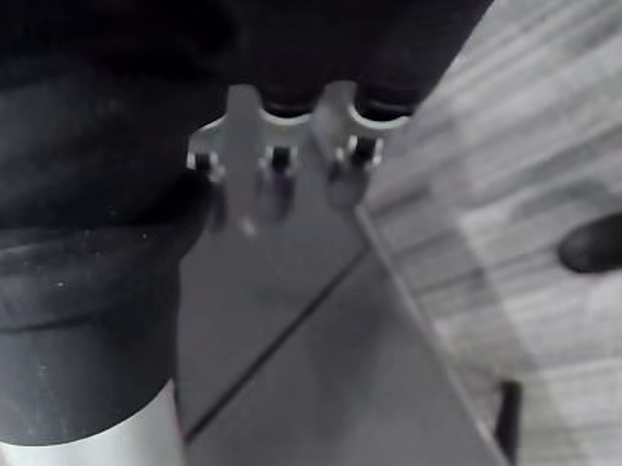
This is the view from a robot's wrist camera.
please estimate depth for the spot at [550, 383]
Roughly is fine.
674 mm

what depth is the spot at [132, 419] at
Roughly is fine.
61 mm

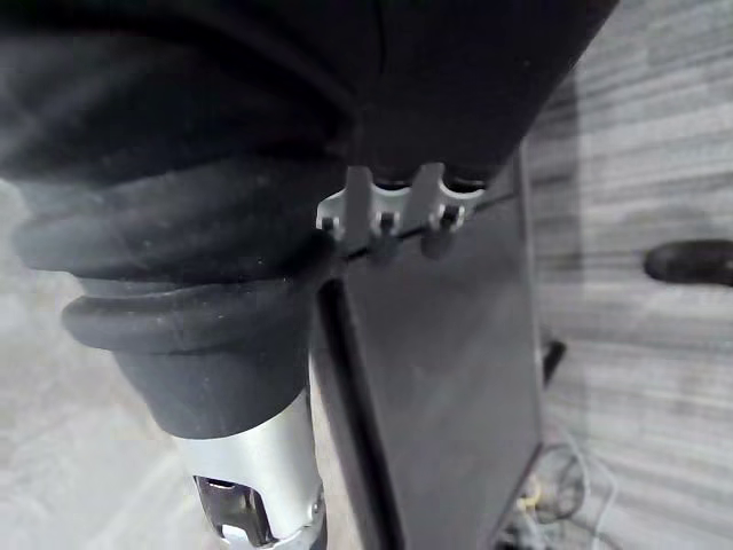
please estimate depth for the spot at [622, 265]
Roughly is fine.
549 mm

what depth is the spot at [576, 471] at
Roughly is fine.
737 mm

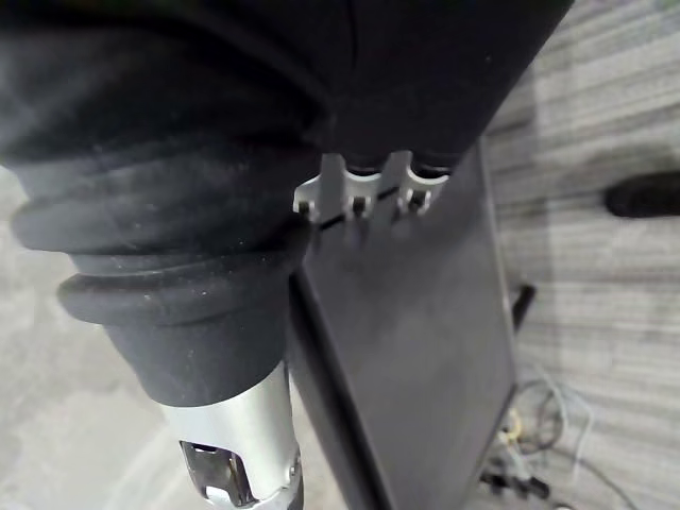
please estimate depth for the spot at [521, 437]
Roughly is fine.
829 mm

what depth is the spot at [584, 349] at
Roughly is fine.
632 mm

